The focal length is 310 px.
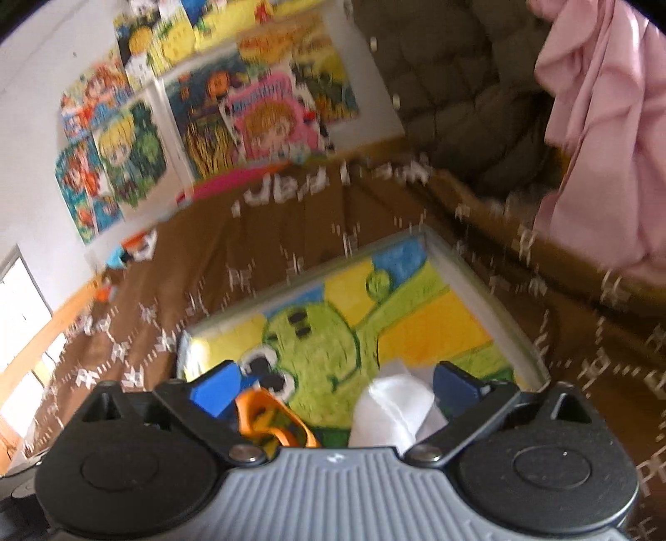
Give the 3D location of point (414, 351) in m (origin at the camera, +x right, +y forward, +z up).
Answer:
(0.082, 0.314, -0.065)

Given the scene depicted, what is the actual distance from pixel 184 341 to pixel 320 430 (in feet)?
0.732

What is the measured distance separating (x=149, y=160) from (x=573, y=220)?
107.4cm

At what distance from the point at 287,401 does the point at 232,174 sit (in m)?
0.485

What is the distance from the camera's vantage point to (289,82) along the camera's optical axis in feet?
2.420

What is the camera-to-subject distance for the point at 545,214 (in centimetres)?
29.6

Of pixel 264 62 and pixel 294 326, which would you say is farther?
pixel 264 62

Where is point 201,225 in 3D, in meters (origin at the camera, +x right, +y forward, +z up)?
(-0.237, 0.499, 0.113)

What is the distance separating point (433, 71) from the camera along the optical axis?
43.8 centimetres

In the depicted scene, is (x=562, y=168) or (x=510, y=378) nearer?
(x=510, y=378)

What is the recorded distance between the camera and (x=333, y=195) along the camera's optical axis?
0.452 m

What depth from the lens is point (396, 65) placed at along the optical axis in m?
0.484

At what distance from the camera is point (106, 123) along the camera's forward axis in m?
0.716

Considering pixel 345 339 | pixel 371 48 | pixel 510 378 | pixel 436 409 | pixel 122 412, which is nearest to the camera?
pixel 122 412

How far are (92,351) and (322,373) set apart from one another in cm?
38.2

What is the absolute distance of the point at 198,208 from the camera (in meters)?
0.525

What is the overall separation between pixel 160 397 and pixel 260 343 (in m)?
0.313

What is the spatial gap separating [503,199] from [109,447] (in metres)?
0.554

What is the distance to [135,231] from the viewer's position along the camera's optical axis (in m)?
0.896

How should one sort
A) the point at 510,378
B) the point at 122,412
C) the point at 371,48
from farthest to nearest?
the point at 371,48 > the point at 510,378 > the point at 122,412

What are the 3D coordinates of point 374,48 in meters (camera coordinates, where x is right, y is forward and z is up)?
(0.078, 0.497, 0.505)

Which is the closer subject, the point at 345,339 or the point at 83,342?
the point at 345,339

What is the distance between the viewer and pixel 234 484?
46 millimetres
